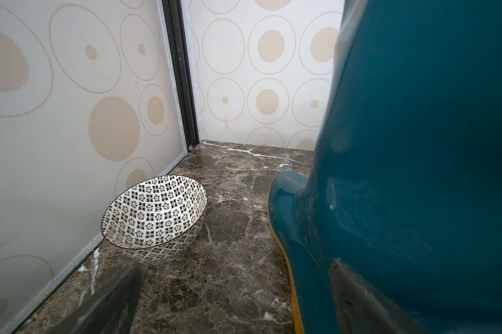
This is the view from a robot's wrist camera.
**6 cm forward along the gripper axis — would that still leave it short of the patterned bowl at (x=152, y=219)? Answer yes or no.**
yes

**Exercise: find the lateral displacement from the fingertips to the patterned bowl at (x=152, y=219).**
Looks like 0.118 m left.

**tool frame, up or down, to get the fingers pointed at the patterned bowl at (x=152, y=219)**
Move down.

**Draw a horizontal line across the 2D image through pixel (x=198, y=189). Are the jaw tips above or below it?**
In the 2D image, the jaw tips are below pixel (x=198, y=189).

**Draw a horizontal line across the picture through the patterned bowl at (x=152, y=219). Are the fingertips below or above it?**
The fingertips appear below the patterned bowl at (x=152, y=219) in the picture.

